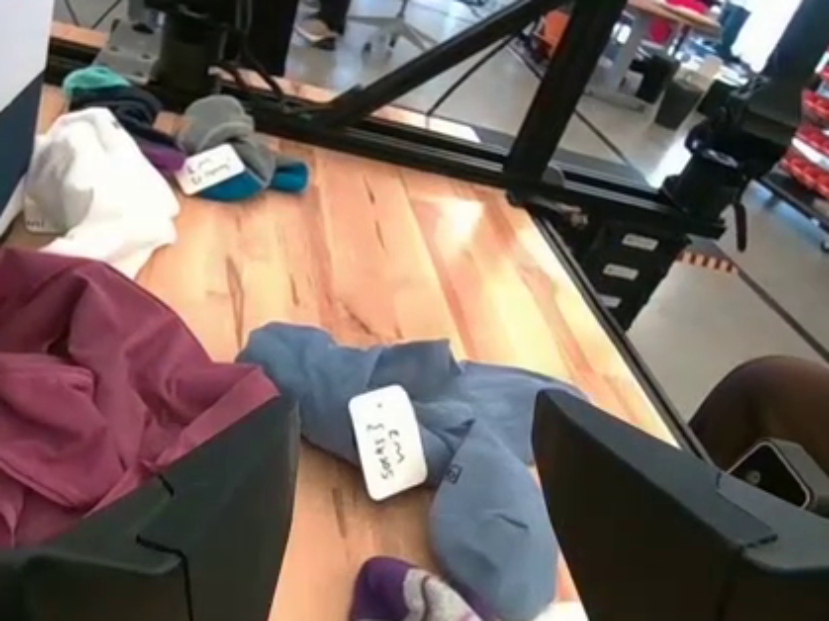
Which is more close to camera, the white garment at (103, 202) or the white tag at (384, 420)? the white tag
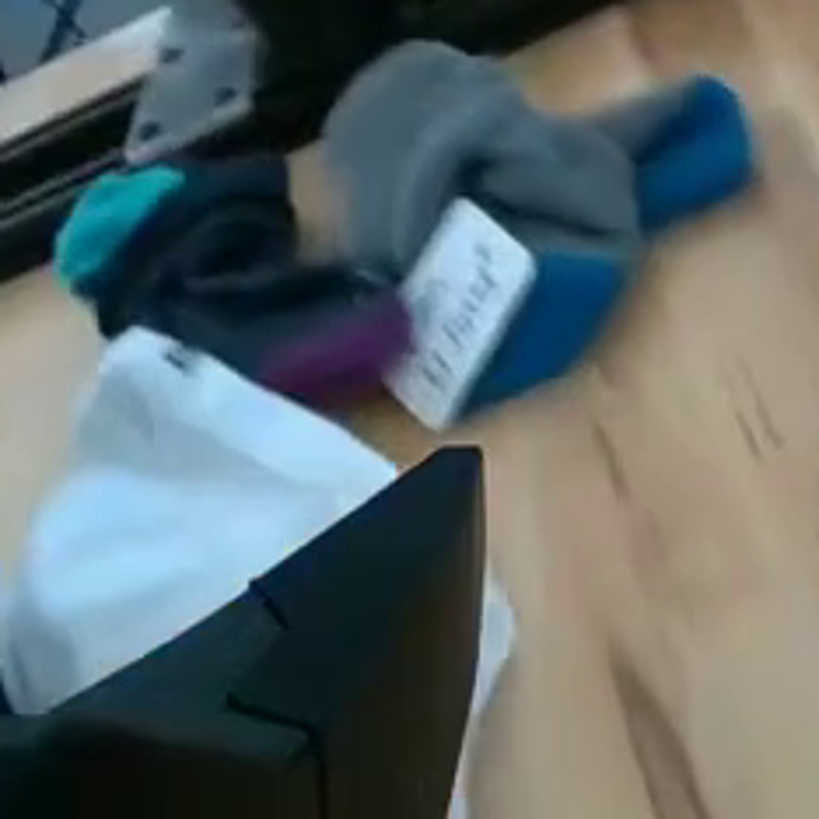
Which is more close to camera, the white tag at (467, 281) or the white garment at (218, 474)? the white garment
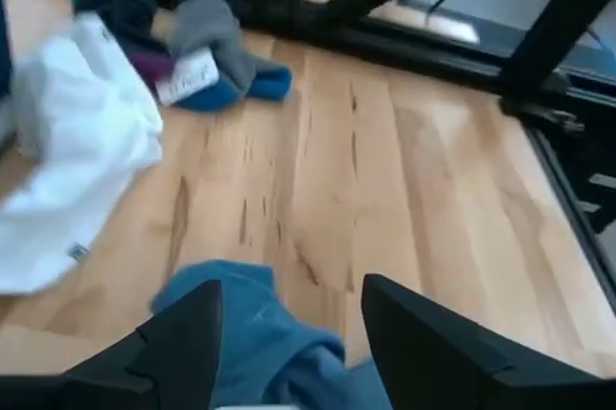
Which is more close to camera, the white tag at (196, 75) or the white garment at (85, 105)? the white garment
